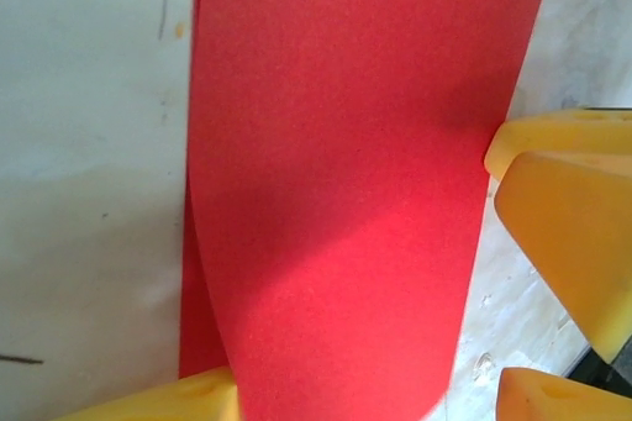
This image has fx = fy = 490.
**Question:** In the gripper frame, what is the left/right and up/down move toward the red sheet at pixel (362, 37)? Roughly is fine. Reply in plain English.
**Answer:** 0 cm left and 6 cm up, then it's aligned.

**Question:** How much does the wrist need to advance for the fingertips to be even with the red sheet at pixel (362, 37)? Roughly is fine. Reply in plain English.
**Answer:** Something like 3 cm.

